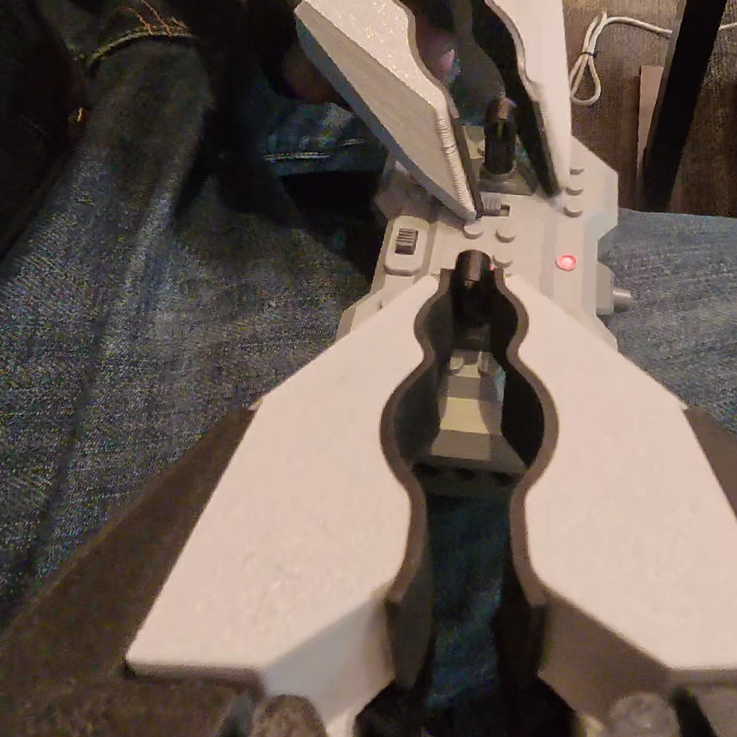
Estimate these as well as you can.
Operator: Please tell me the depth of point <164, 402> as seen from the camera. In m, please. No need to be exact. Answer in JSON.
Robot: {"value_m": 0.18}
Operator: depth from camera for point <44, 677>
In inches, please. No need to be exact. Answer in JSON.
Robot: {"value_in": 3}
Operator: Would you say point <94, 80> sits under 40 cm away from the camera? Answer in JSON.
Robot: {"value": true}
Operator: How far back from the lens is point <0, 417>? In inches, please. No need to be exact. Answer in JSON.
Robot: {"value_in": 7}
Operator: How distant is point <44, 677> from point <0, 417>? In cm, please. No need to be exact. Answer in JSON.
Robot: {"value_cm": 12}
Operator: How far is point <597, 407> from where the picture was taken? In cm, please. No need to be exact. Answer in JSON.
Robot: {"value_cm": 9}
